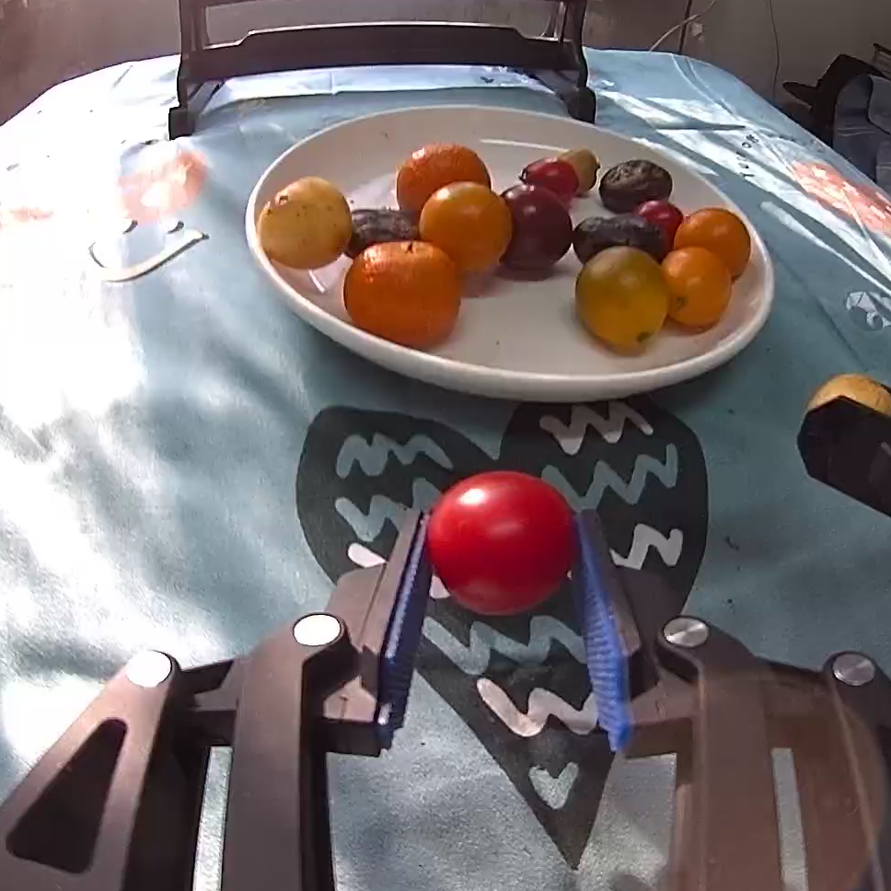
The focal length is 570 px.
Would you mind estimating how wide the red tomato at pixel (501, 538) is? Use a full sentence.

The width of the red tomato at pixel (501, 538) is 0.029 meters.

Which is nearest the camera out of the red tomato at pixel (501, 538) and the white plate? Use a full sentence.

Of the red tomato at pixel (501, 538) and the white plate, the shallower in depth is the red tomato.

